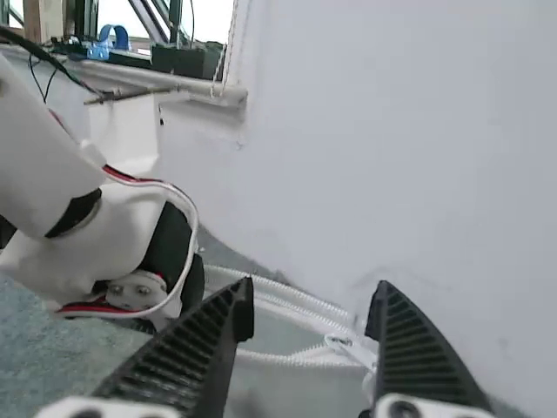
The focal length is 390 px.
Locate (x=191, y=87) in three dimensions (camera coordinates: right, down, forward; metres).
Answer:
(-0.161, -0.207, 0.669)

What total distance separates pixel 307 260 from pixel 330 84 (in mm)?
247

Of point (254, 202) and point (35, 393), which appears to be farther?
point (254, 202)

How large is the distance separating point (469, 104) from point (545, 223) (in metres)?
0.140

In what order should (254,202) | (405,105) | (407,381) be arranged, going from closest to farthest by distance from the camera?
1. (407,381)
2. (405,105)
3. (254,202)

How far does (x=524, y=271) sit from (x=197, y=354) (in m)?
0.393

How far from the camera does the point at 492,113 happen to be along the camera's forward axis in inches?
15.75

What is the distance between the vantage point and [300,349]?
17.66 inches

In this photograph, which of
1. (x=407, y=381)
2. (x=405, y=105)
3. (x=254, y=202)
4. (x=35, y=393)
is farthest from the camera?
(x=254, y=202)

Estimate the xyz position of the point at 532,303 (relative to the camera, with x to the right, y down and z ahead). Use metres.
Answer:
(0.240, 0.092, 0.385)

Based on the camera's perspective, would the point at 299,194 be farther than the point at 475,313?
Yes

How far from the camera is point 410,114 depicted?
1.495 ft

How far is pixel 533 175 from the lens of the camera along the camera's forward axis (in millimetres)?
381

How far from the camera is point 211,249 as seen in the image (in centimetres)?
65.8

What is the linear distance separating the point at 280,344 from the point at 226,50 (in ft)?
1.514

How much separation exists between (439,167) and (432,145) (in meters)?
0.026

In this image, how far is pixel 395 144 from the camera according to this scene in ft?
1.547

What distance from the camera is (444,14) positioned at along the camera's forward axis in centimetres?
41.9

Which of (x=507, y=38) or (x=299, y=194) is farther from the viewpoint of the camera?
(x=299, y=194)

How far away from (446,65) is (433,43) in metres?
0.029

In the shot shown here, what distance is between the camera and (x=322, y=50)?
1.719ft

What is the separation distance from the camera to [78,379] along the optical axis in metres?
0.355

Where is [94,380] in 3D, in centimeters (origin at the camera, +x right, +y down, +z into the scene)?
(-17.4, 15.5, 35.7)
